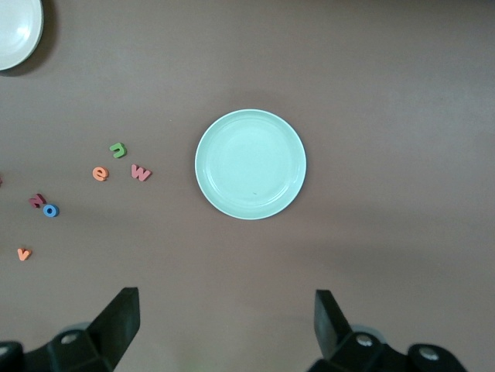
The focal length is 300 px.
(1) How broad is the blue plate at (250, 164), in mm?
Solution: I'd estimate 198 millimeters.
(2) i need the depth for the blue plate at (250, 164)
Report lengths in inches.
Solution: About 21.9 inches from the camera.
